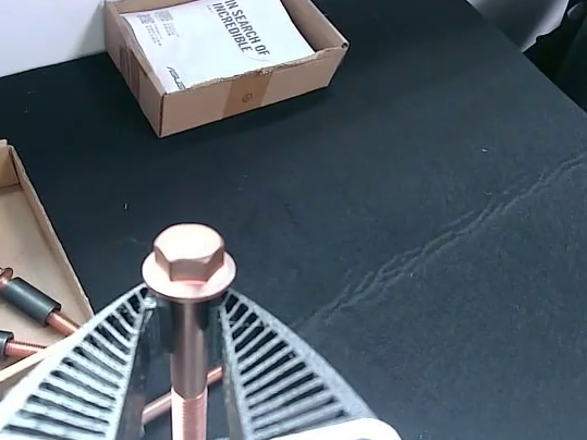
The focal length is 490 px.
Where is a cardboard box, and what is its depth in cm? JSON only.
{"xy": [174, 112], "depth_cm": 39.8}
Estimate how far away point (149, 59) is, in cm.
40.9
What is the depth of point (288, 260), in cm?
38.3
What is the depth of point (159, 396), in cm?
31.3
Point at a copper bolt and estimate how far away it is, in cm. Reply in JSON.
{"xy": [188, 270], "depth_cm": 10.7}
